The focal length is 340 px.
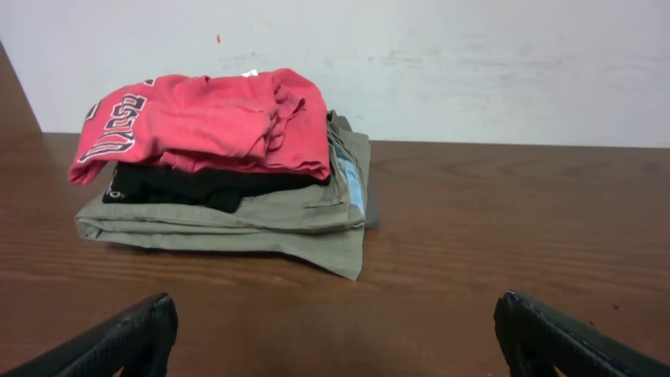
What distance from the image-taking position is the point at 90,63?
1.819 feet

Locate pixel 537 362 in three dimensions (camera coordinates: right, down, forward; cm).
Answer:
(4.9, 4.2, 8.2)

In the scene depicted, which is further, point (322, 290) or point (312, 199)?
point (312, 199)

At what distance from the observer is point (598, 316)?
0.975 ft

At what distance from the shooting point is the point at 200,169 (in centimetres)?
33.3

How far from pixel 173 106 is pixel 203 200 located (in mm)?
114

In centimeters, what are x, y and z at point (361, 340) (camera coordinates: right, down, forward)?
(1.9, 12.2, 27.2)

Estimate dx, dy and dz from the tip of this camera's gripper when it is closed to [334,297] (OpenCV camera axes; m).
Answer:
(-0.002, 0.065, 0.214)

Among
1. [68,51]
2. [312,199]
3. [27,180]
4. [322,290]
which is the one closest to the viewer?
[322,290]

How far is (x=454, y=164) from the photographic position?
541 mm

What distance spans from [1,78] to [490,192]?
788 millimetres

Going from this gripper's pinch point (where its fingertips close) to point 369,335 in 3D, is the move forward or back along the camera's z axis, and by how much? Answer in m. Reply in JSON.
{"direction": "forward", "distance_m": 0.181}

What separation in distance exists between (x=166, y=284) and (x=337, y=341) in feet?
0.554

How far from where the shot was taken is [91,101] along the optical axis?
0.587 m

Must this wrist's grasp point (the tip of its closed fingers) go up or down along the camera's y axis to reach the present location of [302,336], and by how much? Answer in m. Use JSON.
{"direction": "down", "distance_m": 0.086}

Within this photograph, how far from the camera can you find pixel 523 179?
0.505 m

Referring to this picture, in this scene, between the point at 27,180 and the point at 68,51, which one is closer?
the point at 27,180

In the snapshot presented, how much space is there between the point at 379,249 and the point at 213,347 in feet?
0.606

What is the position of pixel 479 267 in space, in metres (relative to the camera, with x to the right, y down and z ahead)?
(0.145, 0.080, 0.347)

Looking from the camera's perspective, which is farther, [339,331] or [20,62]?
[20,62]

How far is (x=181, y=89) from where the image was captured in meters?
0.385

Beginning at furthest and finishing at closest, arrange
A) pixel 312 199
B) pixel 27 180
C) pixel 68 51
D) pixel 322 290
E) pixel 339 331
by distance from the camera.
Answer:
1. pixel 68 51
2. pixel 27 180
3. pixel 312 199
4. pixel 322 290
5. pixel 339 331

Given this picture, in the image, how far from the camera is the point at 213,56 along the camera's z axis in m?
0.544

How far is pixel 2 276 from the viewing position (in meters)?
0.318

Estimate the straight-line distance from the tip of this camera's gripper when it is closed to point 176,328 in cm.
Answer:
4.6

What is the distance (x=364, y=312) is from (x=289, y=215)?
116mm

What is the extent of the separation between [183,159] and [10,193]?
1.004 feet
